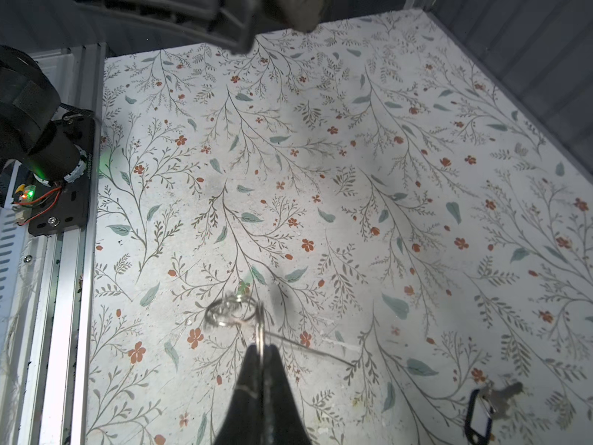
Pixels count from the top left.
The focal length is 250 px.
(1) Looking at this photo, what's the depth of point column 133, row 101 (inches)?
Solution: Approximately 16.0 inches.
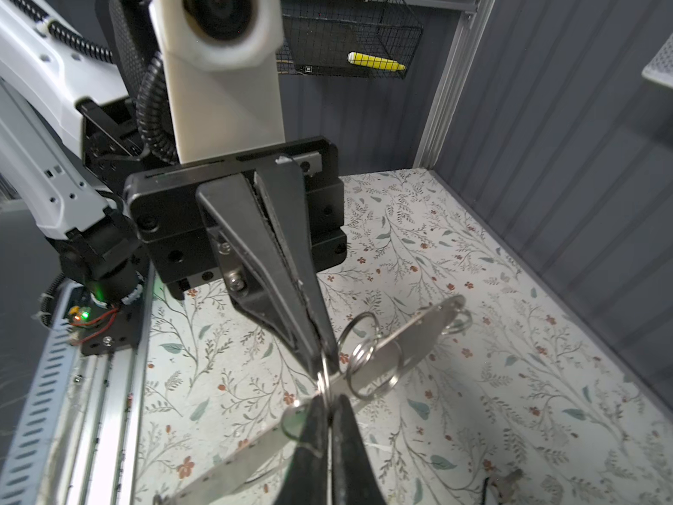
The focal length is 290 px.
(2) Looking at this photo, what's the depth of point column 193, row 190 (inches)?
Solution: Approximately 4.7 inches.
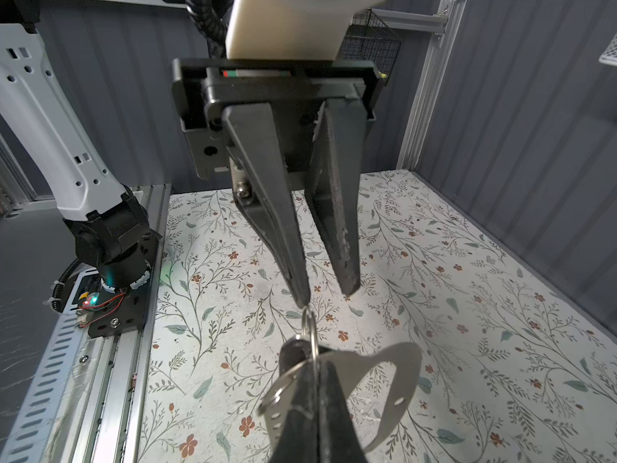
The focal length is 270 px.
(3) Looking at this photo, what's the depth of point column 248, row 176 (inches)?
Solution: Approximately 4.5 inches.
